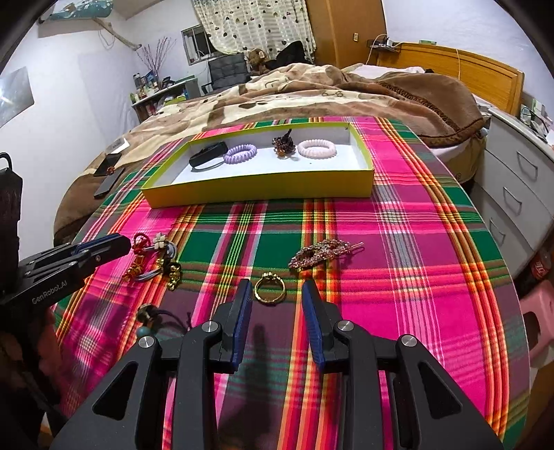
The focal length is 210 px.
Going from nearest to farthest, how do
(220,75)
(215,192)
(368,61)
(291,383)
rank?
(291,383)
(215,192)
(368,61)
(220,75)

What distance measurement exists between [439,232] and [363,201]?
8.5cm

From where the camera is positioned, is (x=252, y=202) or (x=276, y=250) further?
(x=252, y=202)

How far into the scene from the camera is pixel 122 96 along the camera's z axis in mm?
1520

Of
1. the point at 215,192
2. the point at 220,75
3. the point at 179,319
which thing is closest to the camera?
the point at 179,319

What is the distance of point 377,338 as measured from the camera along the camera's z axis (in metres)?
0.074

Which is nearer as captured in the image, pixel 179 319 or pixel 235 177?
pixel 179 319

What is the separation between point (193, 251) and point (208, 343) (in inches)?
5.27

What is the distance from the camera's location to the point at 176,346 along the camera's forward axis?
7.0cm

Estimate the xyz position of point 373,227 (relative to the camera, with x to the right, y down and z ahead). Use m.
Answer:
(0.087, -0.004, 0.176)

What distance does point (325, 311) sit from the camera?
0.090 m

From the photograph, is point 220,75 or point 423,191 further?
point 220,75

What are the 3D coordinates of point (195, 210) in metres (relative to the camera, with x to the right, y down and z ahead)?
(-0.093, -0.025, 0.235)

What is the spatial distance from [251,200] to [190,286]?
112 mm

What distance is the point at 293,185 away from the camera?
0.674 ft

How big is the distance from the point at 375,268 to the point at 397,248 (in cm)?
3.0

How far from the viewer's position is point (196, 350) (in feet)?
0.209

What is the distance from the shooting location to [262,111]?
2.239ft

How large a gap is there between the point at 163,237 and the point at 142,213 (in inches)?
4.28

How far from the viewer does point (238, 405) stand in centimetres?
9.5

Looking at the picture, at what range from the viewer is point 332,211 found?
0.197 m

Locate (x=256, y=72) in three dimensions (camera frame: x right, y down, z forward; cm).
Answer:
(-21.4, -182.3, 192.8)

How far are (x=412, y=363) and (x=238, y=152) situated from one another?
1.121 ft
